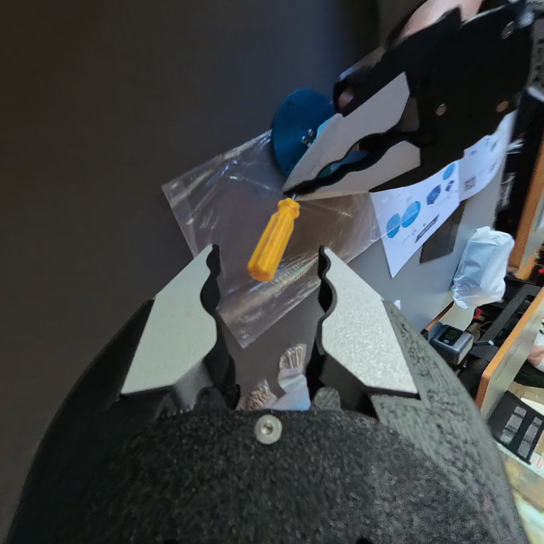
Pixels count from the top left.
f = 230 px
Operator: what's the real distance the blue disc at column 297, row 123 to the handle at column 273, row 240
Reply in plain English.
Robot: 127mm
Operator: Which has the larger distance to the camera, the spot at pixel column 238, row 30 or the blue disc at column 297, row 123? Reply in plain English.
Robot: The blue disc at column 297, row 123 is more distant.
Operator: please estimate depth for the handle at column 273, row 240
Reply in plain English.
Robot: Looks like 146mm.
Operator: Give an estimate of the distance between the printed sheet at column 427, row 206 and the spot at pixel column 213, row 287. Reply in plain English.
Robot: About 399mm, straight-line.
